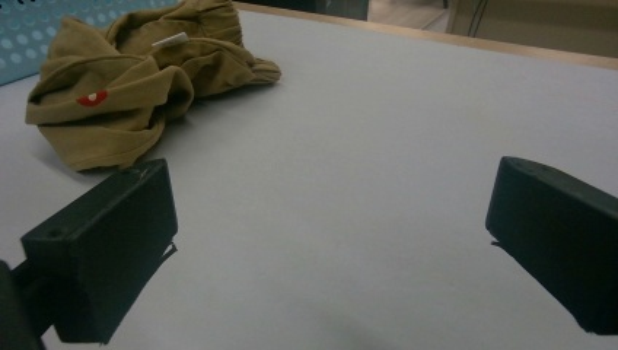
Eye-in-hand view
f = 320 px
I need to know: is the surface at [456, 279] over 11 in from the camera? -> No
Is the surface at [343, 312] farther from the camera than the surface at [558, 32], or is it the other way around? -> The surface at [558, 32] is further.
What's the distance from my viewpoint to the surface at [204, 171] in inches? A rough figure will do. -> Its depth is about 9 in.
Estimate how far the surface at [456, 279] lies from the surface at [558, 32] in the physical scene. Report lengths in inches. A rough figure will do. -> I'd say 63 in.
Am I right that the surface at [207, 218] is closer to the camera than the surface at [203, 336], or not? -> No
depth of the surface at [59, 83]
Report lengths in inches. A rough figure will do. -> Maybe 9 in.
